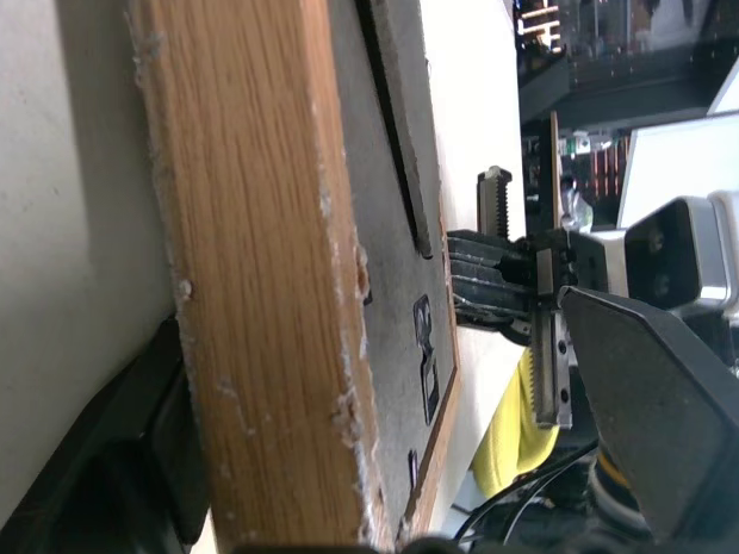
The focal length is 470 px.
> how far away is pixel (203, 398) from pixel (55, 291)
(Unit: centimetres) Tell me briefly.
Between pixel (55, 291) and pixel (203, 398), the distance is 2.8cm.
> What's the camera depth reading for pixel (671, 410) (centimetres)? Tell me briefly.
The camera sees pixel (671, 410) at a depth of 7.0cm.
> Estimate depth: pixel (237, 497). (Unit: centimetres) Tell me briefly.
The camera sees pixel (237, 497) at a depth of 6.1cm.
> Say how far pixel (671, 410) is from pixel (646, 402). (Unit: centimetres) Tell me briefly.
A string stretched from pixel (671, 410) to pixel (646, 402) would measure 0.6cm.
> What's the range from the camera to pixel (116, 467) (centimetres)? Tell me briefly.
The z-distance from the camera to pixel (116, 467) is 6.3cm.
